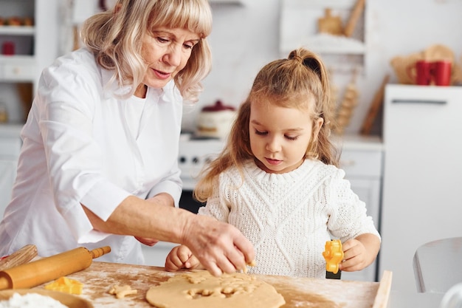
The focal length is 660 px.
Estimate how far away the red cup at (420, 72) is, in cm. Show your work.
Edges: (406, 71), (431, 71)
Physical size ≈ 12.6 cm
Size in pixels = 431 - 406 = 25 px
Distance = focal length × physical size / size in pixels = 660 × 12.6 / 25 = 332.6 cm
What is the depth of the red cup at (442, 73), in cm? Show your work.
Edges: (442, 60), (442, 86)
Physical size ≈ 13.0 cm
Size in pixels = 86 - 60 = 26 px
Distance = focal length × physical size / size in pixels = 660 × 13.0 / 26 = 330.0 cm
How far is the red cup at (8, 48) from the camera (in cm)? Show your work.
Edges: (8, 40), (8, 55)
Physical size ≈ 8.4 cm
Size in pixels = 55 - 40 = 15 px
Distance = focal length × physical size / size in pixels = 660 × 8.4 / 15 = 369.6 cm
